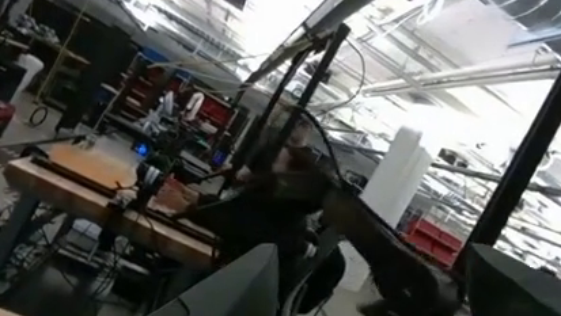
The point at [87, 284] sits 2.44 m from the camera.
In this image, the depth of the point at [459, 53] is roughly 3.85 m.
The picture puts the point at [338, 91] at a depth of 5.30 m.
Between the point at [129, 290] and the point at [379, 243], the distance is 2.41 m.
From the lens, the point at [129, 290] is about 2.57 m away.
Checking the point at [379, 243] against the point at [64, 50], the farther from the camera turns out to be the point at [64, 50].
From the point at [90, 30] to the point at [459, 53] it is 3.99 m.
